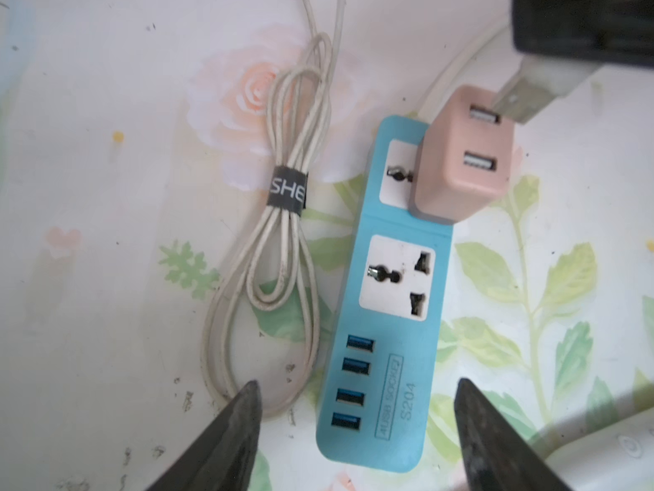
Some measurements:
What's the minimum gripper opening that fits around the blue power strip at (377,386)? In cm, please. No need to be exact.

5 centimetres.

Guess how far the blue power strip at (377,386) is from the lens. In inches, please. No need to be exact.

5 inches.

